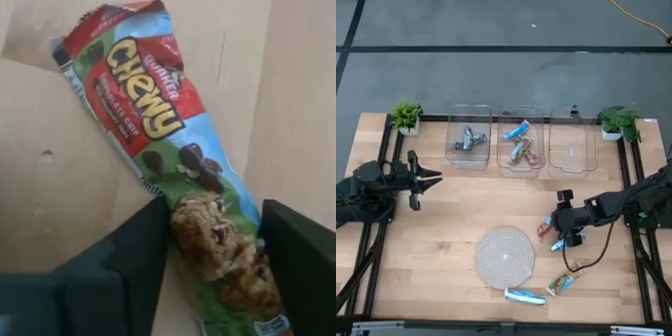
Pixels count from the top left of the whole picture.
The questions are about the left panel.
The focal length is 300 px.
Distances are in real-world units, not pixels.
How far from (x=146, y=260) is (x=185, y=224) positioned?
0.061 ft

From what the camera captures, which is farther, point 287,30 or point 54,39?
point 287,30

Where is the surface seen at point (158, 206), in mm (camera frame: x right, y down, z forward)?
(-3, 12, 94)

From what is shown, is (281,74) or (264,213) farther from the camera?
(281,74)

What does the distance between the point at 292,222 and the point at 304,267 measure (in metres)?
0.014

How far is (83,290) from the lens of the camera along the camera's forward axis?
41 millimetres

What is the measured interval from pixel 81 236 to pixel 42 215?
14 mm

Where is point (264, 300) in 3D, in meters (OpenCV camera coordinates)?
(0.030, 0.041, 0.091)

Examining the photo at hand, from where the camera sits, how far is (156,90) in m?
0.092

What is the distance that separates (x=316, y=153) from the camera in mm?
125

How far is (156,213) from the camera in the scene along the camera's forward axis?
0.091 m

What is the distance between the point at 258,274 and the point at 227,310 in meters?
0.016

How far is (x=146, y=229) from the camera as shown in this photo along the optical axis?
0.081 meters

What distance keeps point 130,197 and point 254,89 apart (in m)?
0.066

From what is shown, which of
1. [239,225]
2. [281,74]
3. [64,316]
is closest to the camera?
[64,316]

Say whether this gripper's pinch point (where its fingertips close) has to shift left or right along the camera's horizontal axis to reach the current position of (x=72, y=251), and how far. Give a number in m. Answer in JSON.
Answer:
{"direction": "left", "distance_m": 0.049}

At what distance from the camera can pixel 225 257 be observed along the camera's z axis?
0.287 feet

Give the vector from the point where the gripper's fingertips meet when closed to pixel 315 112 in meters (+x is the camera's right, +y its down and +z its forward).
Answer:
(0.046, -0.042, 0.018)

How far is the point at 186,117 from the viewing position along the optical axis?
9.1cm

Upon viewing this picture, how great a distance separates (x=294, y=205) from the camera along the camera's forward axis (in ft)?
0.394

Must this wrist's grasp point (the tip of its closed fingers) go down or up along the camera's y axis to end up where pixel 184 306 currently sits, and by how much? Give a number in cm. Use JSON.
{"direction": "down", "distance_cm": 3.1}

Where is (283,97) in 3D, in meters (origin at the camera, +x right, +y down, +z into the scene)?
(0.048, -0.029, 0.124)

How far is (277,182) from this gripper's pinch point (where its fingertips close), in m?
0.031

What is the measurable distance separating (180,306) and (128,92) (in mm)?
75

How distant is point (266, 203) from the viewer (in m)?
0.101

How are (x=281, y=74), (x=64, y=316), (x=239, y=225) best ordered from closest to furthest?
(x=64, y=316), (x=239, y=225), (x=281, y=74)

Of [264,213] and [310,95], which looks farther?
[310,95]
